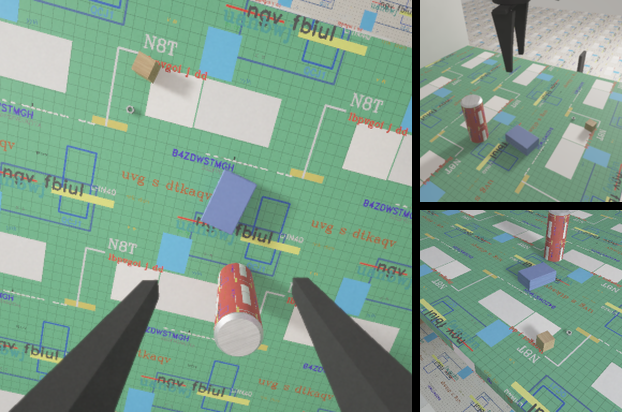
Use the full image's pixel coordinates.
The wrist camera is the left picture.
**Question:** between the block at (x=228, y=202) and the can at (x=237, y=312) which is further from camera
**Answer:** Comparing how far the block at (x=228, y=202) and the can at (x=237, y=312) are from the camera, the farther is the block.

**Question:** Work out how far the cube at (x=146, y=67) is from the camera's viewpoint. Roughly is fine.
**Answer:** From where the picture was taken, the cube at (x=146, y=67) is about 13 inches away.

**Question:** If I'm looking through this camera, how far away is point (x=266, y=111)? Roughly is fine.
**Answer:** Judging by eye, point (x=266, y=111) is 13 inches from the camera.

